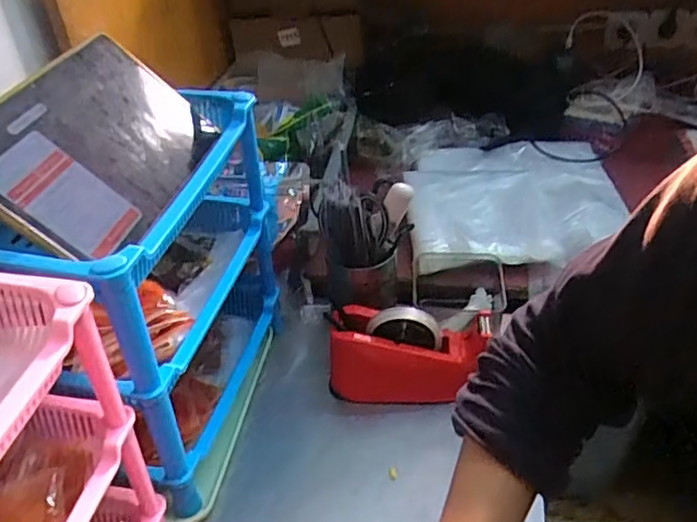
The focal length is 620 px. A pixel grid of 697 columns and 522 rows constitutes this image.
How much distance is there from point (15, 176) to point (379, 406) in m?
0.47

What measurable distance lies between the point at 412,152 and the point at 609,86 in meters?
0.47

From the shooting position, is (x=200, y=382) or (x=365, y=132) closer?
(x=200, y=382)

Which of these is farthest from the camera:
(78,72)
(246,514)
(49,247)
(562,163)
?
(562,163)

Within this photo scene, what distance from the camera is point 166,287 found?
0.70 m

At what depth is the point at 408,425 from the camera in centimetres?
72.8

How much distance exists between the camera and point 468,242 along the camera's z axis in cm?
88.6

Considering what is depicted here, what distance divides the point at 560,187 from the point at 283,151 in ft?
1.48

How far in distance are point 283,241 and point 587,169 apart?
55.2cm

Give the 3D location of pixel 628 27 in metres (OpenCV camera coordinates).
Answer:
(0.608, -0.506, 1.341)

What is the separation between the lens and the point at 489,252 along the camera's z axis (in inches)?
34.64

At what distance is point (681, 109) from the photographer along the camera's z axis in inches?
42.35

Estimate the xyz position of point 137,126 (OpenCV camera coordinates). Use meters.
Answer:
(-0.205, -0.131, 0.600)

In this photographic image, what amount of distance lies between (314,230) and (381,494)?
1.140 ft

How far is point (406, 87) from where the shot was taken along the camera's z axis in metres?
1.19

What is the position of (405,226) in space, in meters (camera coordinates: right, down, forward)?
(0.070, -0.042, 0.752)

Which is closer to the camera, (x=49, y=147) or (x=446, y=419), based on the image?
(x=49, y=147)

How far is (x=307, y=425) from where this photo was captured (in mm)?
739

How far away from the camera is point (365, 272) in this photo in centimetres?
76.7

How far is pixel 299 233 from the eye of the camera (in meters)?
0.83

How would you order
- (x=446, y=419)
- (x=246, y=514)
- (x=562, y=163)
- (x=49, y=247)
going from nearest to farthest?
(x=49, y=247)
(x=246, y=514)
(x=446, y=419)
(x=562, y=163)

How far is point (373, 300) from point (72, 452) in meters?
0.39

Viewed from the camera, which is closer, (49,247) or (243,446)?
(49,247)
